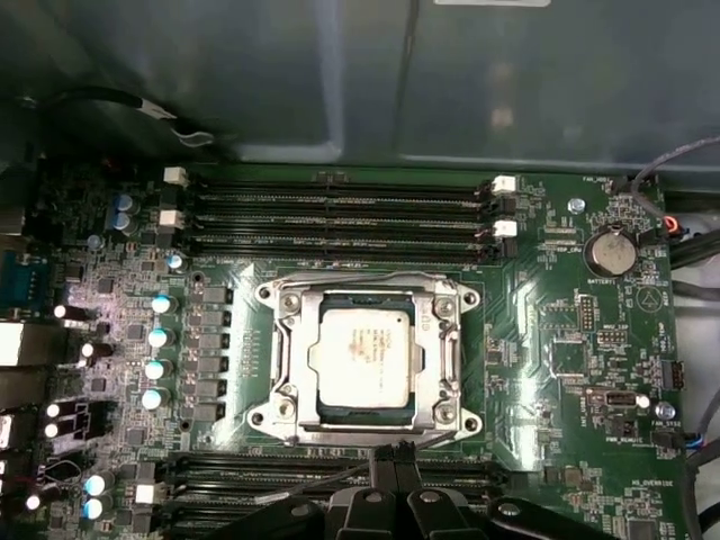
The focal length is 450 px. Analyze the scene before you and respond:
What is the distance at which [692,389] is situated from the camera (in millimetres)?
213

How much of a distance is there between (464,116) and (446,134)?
0.015 m

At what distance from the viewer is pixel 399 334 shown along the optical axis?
195 mm

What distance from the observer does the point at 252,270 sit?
20.7cm

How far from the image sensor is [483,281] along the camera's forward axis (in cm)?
20.7

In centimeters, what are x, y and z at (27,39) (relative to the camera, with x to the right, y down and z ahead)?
(-10.3, -7.4, 13.7)

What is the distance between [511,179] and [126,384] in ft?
0.637

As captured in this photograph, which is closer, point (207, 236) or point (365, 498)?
point (365, 498)

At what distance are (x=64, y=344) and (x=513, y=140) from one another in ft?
0.718

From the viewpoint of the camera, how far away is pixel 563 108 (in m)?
0.165

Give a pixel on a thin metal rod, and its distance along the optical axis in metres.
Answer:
(329, 480), 0.187 metres

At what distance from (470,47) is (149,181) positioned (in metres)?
0.160

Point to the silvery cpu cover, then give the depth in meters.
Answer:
(365, 358), 0.193 meters

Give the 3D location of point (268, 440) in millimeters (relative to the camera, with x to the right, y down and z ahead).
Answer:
(-39, 72, 195)

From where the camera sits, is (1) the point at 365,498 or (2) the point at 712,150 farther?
(2) the point at 712,150

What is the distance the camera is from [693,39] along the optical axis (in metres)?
0.127

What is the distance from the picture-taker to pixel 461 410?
7.73 inches

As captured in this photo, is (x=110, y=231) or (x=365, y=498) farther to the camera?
(x=110, y=231)

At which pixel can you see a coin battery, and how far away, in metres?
(611,251), 0.203 metres

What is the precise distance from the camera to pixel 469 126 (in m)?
0.180
